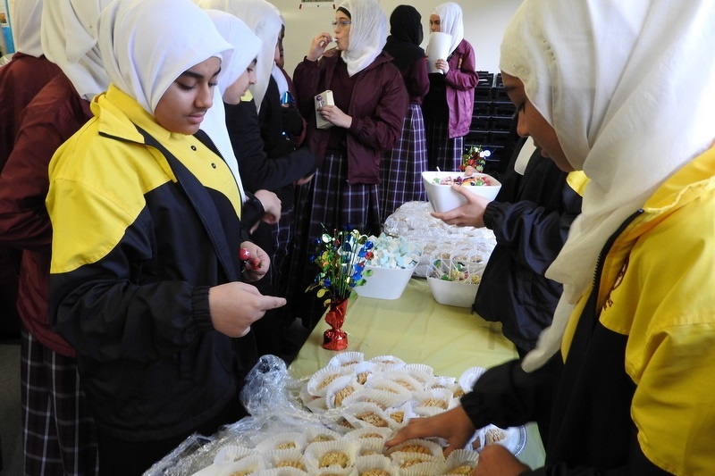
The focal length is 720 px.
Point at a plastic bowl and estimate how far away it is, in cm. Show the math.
Location: (452, 196)
Edge pixels: (426, 191), (500, 187)
Size in the image = sqrt((500 - 426)**2 + (191 - 187)**2) = 74 px
Physical size ~ 20.7 cm
Depth = focal length * physical size / size in the image = 720 * 20.7 / 74 = 201.4 cm
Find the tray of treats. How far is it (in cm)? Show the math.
Location: (438, 237)
Edge pixels: (385, 220), (491, 254)
Size in the image = sqrt((491 - 385)**2 + (254 - 220)**2) = 111 px
Physical size ~ 38.6 cm
Depth = focal length * physical size / size in the image = 720 * 38.6 / 111 = 250.4 cm
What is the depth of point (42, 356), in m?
1.88
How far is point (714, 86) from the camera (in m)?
1.06
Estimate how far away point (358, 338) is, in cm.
187.8
